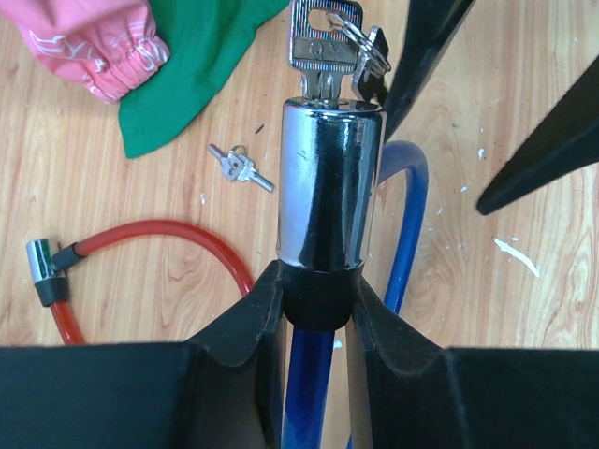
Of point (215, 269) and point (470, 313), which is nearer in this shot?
point (470, 313)

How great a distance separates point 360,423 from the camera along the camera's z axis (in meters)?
0.092

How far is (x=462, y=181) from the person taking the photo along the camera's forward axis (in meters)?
0.264

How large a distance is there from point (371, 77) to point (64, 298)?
37.8cm

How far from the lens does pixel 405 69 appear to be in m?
0.108

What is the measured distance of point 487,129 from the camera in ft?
0.858

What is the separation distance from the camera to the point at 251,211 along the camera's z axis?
32.4cm

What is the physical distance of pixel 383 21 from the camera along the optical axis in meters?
0.298

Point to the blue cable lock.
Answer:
[412, 217]

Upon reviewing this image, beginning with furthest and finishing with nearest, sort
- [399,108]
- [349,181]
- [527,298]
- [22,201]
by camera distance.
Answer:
[22,201], [527,298], [399,108], [349,181]

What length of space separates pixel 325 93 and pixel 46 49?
0.294 meters

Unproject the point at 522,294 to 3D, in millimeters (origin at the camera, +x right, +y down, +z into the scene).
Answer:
(140, 44, 243)

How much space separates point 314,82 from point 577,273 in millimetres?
224

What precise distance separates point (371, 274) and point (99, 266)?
252 millimetres

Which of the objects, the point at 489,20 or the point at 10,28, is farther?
the point at 10,28

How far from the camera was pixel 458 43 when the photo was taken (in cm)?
27.5

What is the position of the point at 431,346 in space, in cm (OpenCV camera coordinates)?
(2.7, 2.5, 8.0)

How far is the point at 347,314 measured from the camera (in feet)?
0.361
